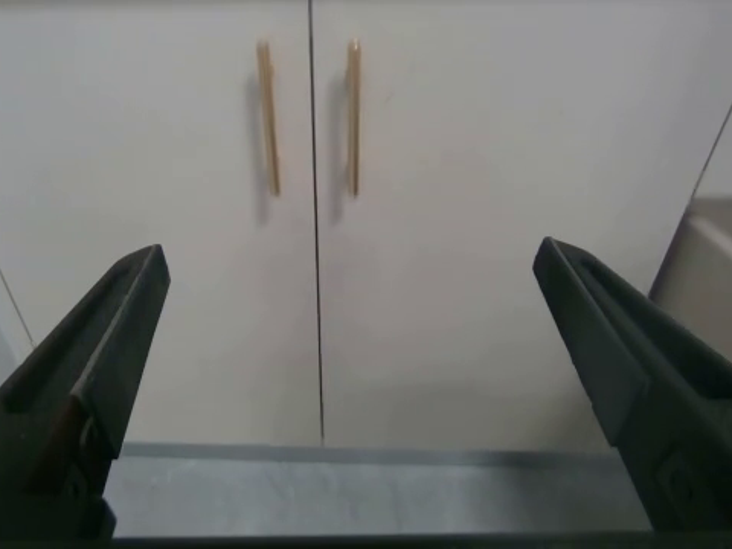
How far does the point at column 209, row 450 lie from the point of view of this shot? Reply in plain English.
Along the camera's viewing axis, the point at column 209, row 450 is 82.2 centimeters out.

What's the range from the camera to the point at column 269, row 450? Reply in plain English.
The z-distance from the camera to the point at column 269, row 450 is 82.2 centimeters.

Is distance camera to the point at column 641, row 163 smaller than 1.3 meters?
Yes.

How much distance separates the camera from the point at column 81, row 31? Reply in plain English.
From the lens, the point at column 81, row 31 is about 42.1 centimeters away.

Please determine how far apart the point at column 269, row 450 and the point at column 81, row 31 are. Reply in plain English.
The segment joining the point at column 269, row 450 and the point at column 81, row 31 has a length of 66.1 centimeters.

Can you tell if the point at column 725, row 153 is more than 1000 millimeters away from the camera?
No.

